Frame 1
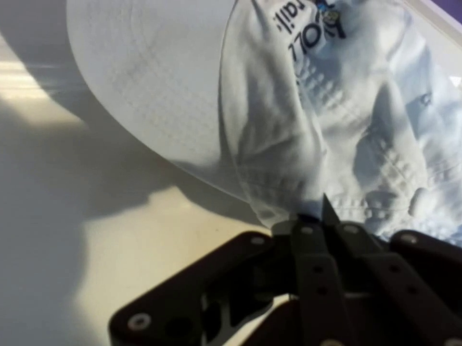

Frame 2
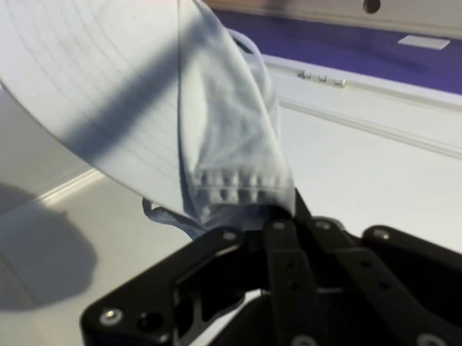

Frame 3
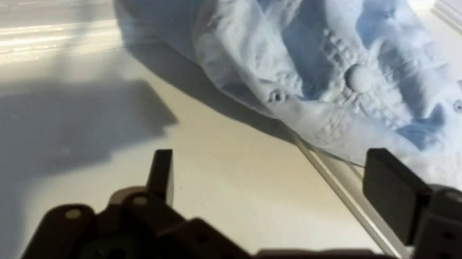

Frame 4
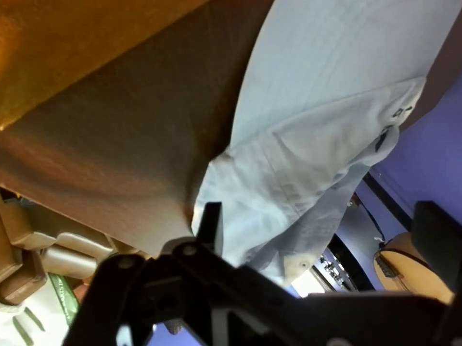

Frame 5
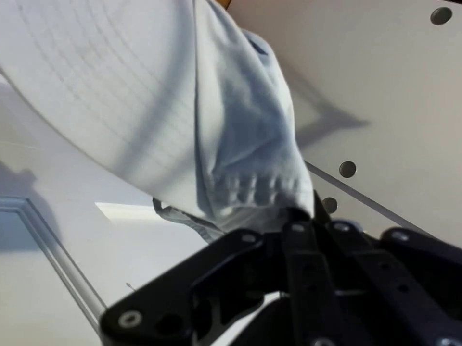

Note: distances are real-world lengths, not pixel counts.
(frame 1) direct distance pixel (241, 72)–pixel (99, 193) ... 95 mm
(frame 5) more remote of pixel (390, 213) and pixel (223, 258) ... Pixel (390, 213)
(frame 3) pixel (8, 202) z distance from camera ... 163 mm
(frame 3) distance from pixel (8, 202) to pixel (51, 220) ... 79 mm
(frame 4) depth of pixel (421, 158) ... 606 mm
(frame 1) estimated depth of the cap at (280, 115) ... 152 mm
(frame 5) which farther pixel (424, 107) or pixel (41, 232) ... Pixel (424, 107)
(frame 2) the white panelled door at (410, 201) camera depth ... 523 mm
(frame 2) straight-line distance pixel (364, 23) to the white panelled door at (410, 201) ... 966 mm
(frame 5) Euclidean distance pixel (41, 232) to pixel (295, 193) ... 356 mm
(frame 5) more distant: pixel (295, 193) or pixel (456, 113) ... Pixel (456, 113)
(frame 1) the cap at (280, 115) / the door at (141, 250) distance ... 93 mm
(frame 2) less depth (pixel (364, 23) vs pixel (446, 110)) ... Pixel (446, 110)
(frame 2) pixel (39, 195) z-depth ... 577 mm
